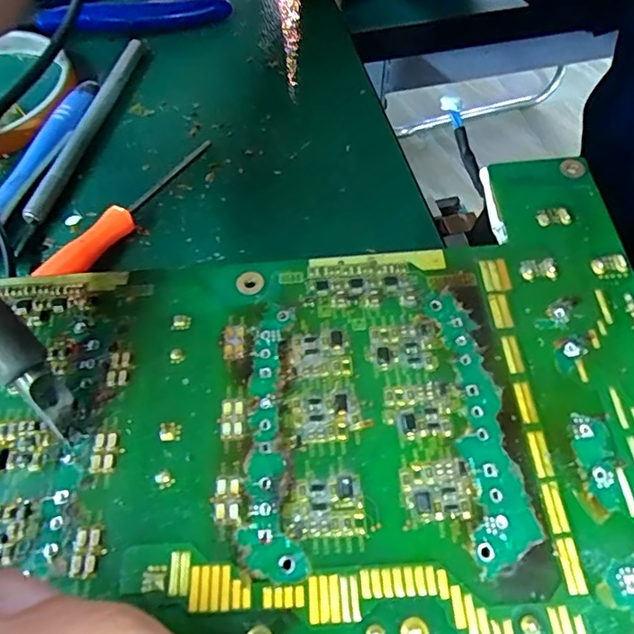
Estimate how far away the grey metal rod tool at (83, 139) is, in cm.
22.8
